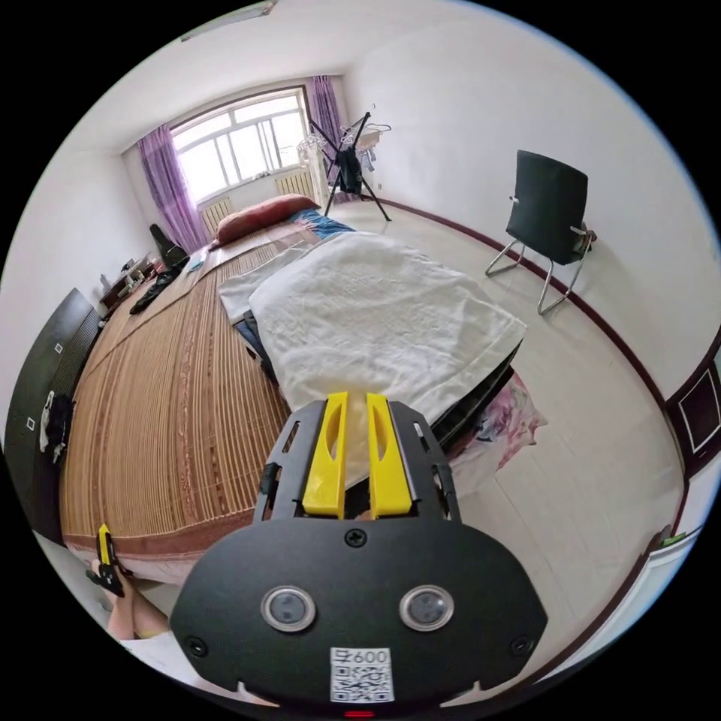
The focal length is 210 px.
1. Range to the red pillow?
45.5 in
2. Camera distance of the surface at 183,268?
46.4 in
